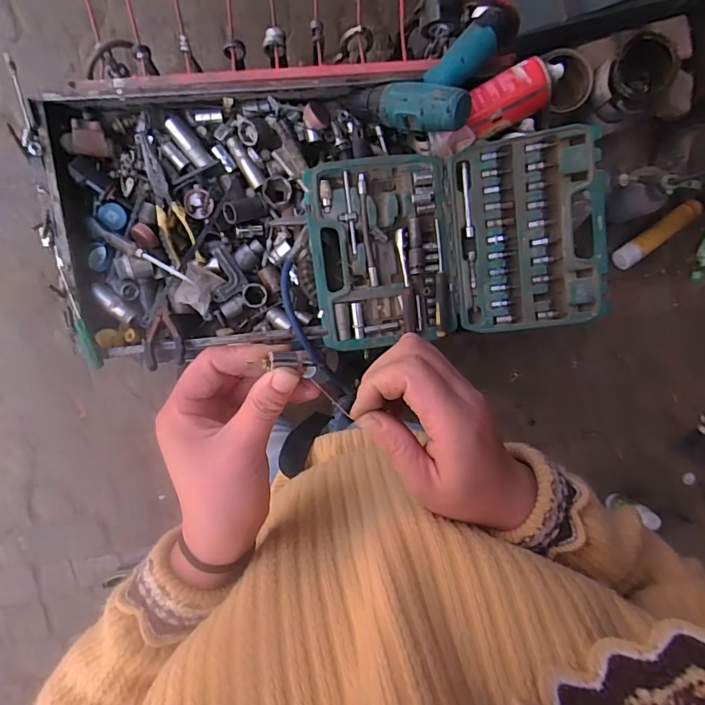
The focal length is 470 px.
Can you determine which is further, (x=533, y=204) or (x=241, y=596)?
(x=533, y=204)

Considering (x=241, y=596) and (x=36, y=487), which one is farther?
(x=36, y=487)

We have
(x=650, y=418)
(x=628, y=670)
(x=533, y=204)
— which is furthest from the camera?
(x=650, y=418)

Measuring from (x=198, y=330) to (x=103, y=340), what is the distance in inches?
5.04

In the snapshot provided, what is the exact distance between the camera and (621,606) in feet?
0.821

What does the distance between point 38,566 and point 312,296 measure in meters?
1.322

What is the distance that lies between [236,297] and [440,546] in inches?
21.25

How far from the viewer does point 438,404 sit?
0.790 feet

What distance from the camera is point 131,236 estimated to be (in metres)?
0.699

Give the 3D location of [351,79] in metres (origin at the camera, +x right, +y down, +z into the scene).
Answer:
(0.001, -0.366, 0.669)

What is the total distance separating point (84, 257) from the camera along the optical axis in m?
0.680

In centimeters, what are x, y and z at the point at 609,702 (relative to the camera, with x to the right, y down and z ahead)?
(11.0, 15.0, 18.7)

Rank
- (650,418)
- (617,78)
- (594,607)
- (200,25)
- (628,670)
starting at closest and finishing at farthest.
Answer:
(628,670)
(594,607)
(617,78)
(200,25)
(650,418)

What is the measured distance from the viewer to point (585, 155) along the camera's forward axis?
0.605m

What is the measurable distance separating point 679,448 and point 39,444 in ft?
6.720

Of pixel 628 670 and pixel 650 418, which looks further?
pixel 650 418

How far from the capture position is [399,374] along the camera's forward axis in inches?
9.63

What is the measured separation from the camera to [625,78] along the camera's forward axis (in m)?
1.203

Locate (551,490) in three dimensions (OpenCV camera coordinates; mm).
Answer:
(125, 87, 287)

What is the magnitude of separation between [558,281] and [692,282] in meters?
1.076

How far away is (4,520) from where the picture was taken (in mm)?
1351

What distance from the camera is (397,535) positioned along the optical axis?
271 millimetres

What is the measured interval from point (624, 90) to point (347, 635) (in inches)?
55.50
